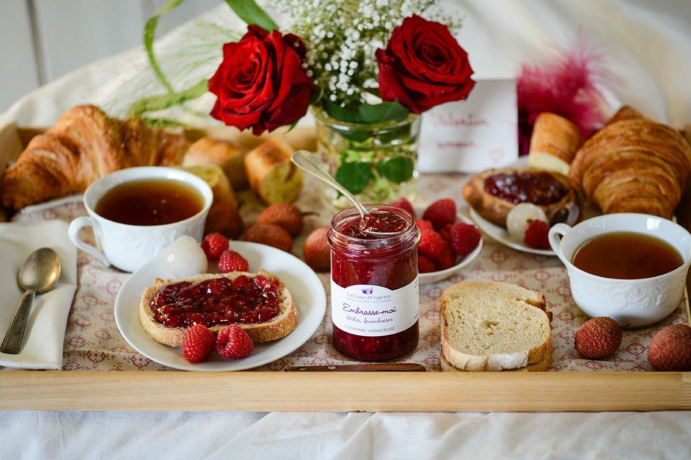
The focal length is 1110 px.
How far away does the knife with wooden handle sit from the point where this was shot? 78.6 centimetres
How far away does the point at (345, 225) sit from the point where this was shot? 79.8 centimetres
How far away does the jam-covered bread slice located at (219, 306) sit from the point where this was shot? 81.9 centimetres
